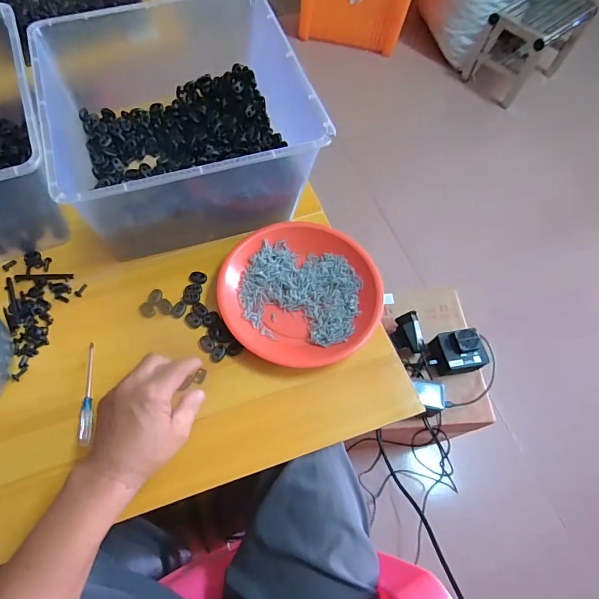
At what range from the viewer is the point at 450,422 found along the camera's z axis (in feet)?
2.554

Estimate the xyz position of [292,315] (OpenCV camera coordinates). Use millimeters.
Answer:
(-11, 22, 495)

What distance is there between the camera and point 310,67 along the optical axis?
1.960 m

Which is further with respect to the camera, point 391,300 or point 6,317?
point 391,300

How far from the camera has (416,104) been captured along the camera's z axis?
6.054 ft

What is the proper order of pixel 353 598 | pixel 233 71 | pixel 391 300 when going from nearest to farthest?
1. pixel 353 598
2. pixel 233 71
3. pixel 391 300

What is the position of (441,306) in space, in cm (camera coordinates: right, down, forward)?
(28.0, 2.0, 85.3)

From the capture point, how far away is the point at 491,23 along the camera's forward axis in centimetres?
147.3

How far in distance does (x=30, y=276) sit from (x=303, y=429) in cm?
39.6

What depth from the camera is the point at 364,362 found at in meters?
0.463

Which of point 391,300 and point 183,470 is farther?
point 391,300

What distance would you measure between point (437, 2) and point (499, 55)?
32.3 cm

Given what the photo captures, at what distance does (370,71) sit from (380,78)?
0.203ft

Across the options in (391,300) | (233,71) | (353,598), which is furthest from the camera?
(391,300)

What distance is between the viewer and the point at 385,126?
1960 millimetres

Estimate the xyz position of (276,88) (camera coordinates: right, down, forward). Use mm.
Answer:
(-35, -279, 574)

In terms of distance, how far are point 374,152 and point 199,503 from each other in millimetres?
1785

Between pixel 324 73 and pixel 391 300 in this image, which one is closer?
pixel 391 300

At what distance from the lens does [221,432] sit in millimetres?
439

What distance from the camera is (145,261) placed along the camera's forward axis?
51.4 centimetres

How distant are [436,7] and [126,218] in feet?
5.324

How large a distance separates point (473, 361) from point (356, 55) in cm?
160.4

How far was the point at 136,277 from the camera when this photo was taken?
501 mm
